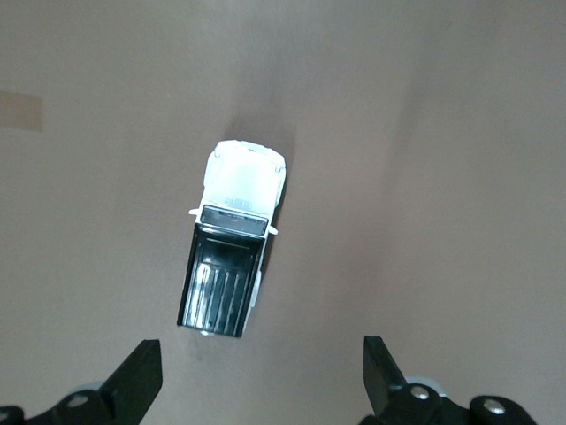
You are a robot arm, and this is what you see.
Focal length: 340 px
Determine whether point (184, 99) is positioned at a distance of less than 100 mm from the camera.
Nope.
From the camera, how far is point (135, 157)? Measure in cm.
24.0
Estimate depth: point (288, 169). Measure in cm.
24.5
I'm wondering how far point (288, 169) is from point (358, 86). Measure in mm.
74
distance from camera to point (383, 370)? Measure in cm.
11.9
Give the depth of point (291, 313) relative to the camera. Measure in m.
0.272
